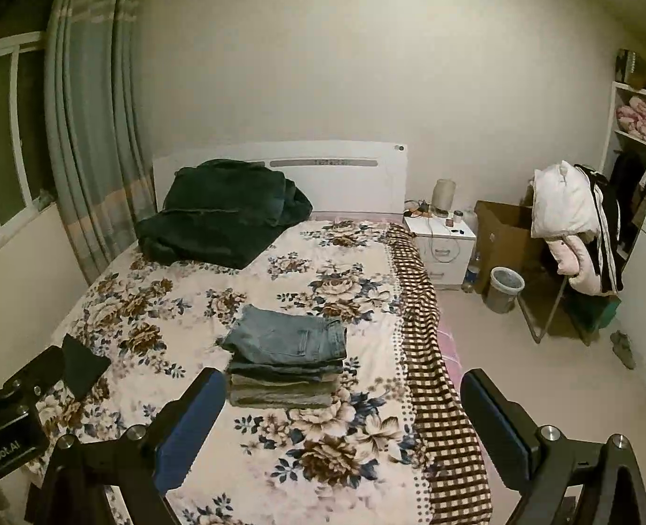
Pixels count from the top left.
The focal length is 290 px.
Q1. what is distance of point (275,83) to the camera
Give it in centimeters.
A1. 164.6cm.

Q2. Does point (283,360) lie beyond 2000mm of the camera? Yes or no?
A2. No.

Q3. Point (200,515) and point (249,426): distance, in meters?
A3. 0.304m.

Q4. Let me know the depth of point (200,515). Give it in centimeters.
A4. 45.2cm.

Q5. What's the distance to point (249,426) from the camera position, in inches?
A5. 27.1in.

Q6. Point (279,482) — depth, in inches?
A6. 21.8in.

